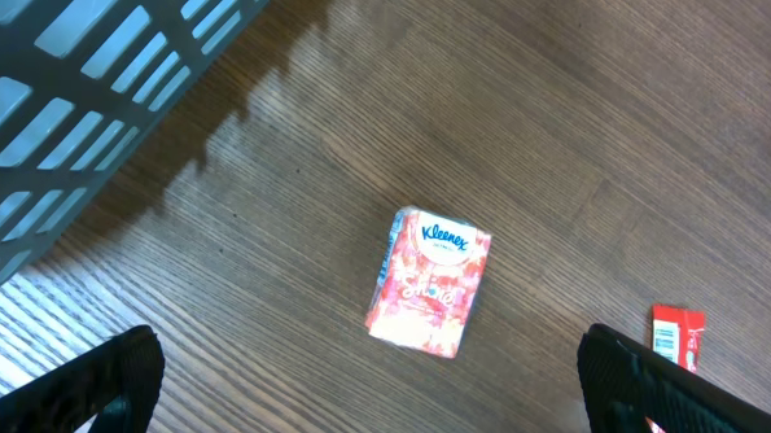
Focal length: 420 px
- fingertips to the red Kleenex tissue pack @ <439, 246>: 5.8 in
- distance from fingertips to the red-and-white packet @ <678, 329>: 11.4 in
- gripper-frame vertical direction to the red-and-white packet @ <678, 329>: down
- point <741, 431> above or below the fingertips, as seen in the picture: below
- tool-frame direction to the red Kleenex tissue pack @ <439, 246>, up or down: down
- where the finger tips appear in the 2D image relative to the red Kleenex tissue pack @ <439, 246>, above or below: below
